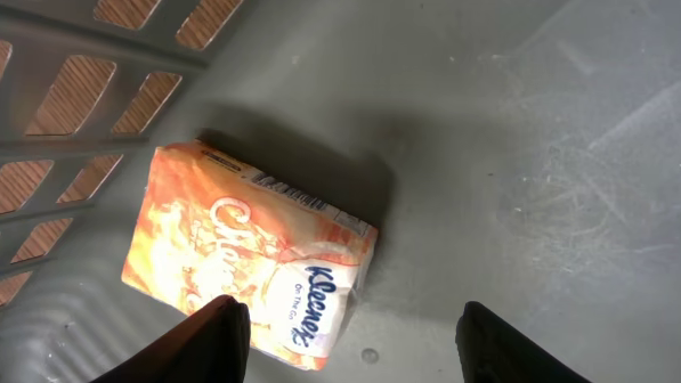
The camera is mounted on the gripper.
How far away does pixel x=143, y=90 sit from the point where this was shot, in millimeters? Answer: 121 millimeters
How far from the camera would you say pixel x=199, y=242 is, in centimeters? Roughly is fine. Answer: 12 centimeters
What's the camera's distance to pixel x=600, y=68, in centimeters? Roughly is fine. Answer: 10 centimeters
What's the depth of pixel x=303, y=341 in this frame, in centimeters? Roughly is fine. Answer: 12 centimeters
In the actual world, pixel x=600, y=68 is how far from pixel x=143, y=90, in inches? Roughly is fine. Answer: 6 inches
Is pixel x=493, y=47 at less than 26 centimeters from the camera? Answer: Yes
